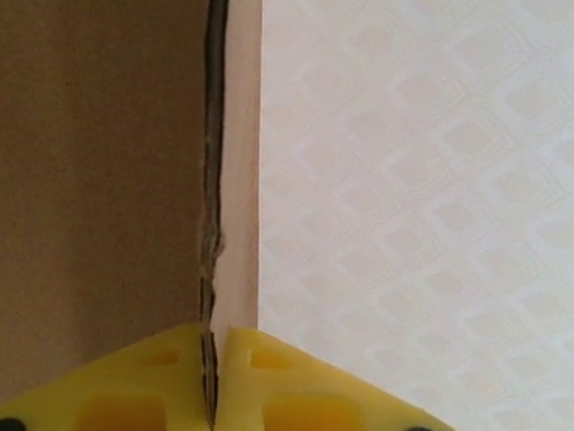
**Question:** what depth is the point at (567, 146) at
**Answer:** Around 0.417 metres.

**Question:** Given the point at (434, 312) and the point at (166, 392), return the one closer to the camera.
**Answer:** The point at (166, 392).

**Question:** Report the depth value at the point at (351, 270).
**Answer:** Around 0.526 metres.

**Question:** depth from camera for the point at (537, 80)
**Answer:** Around 0.401 metres.

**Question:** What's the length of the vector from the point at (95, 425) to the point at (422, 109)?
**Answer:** Around 0.396 metres.

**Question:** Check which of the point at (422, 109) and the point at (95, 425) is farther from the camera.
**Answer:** The point at (422, 109).

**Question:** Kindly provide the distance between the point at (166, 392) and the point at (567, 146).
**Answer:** Around 0.405 metres.

